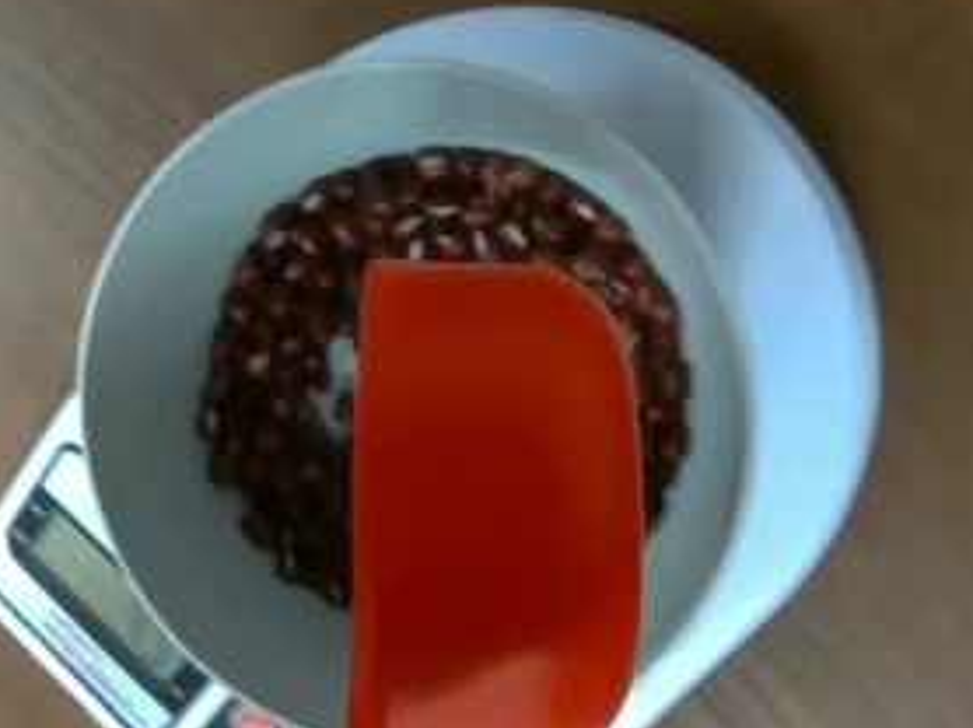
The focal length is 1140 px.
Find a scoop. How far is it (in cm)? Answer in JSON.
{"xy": [495, 432], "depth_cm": 10.7}
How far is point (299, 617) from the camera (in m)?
0.228
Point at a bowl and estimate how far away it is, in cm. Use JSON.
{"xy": [348, 113], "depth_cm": 20.0}
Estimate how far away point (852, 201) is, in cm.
24.2
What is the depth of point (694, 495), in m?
0.195
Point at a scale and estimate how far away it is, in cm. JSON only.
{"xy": [673, 99], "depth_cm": 21.4}
